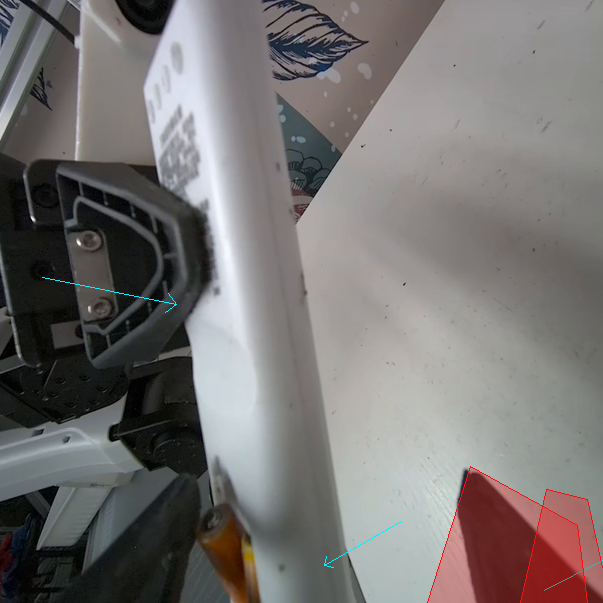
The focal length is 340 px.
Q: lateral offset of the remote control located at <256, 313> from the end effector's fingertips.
1.4 cm to the left
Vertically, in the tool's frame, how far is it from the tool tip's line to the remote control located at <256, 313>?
5.4 cm up
